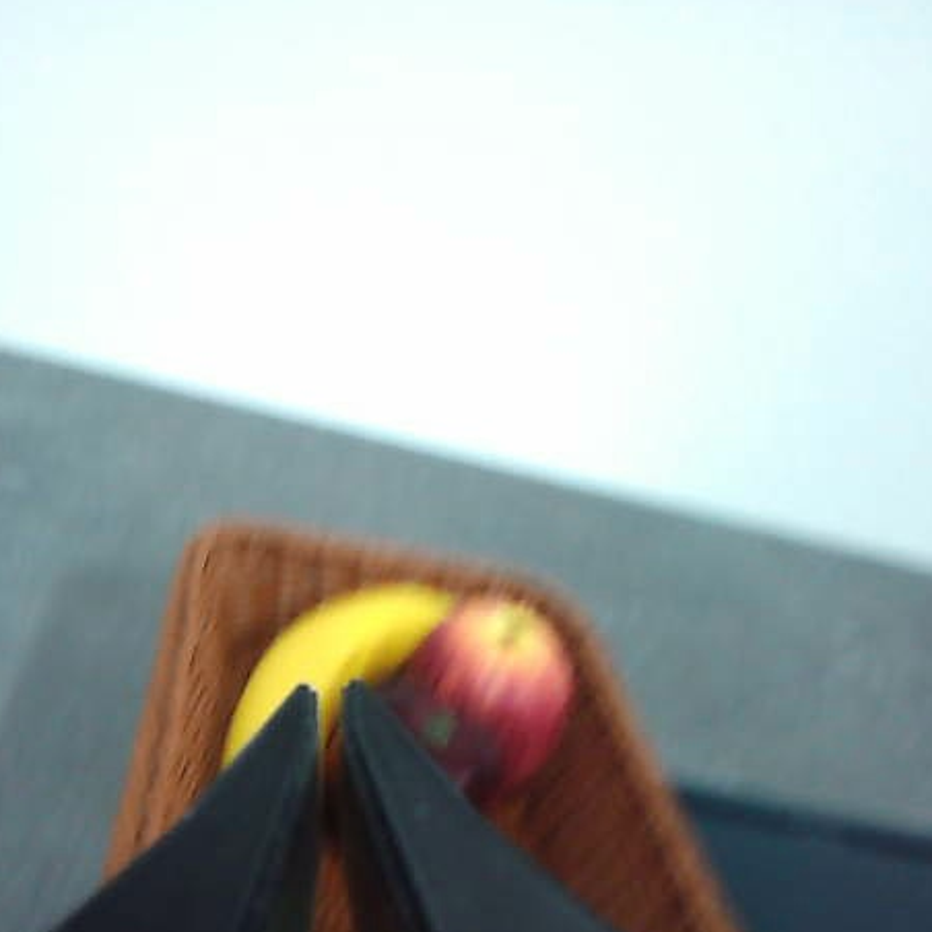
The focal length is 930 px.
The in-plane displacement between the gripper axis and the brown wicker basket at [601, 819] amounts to 0.100 metres to the right and 0.170 metres down.
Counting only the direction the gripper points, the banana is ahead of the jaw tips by 0.245 metres.
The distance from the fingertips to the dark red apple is 0.251 metres.
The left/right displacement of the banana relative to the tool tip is 0.009 metres to the right.
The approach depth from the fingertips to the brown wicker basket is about 0.181 metres.
